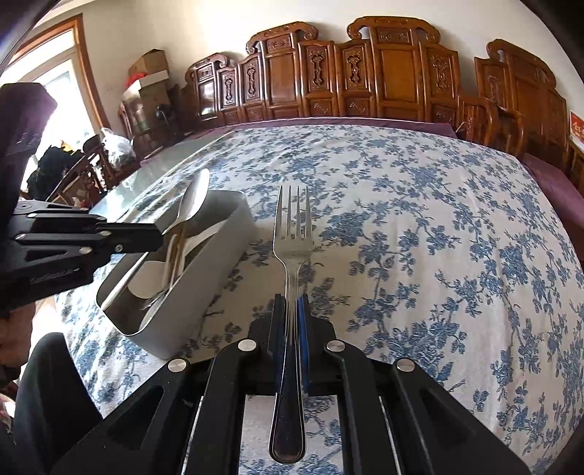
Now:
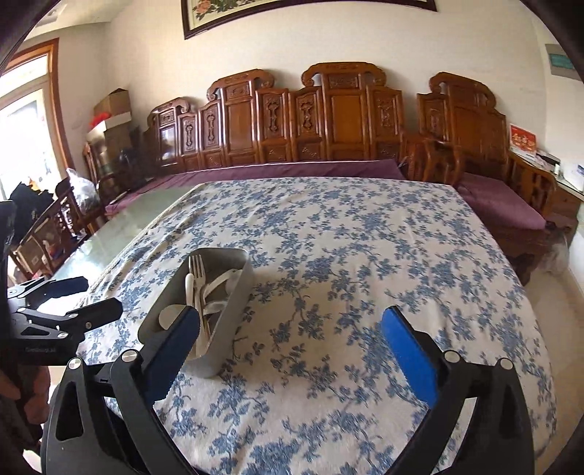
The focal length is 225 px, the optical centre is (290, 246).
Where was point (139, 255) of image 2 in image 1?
[146, 204]
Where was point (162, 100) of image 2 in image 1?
[200, 57]
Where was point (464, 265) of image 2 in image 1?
[536, 254]
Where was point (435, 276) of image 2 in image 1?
[504, 263]
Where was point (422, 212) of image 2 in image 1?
[485, 177]
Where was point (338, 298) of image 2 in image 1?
[366, 273]
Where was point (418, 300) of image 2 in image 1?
[480, 296]
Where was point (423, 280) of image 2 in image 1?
[489, 265]
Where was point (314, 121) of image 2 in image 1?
[363, 75]
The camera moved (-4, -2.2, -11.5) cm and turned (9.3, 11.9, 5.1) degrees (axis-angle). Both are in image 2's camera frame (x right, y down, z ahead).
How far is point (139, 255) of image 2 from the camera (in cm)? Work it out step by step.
Match in image 1: (146, 204)
Lens distortion: too large to triangulate
Depth: about 49.0 cm
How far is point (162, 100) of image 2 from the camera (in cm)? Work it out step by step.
Match in image 1: (200, 57)
Lens distortion: too large to triangulate
Depth: about 139.2 cm
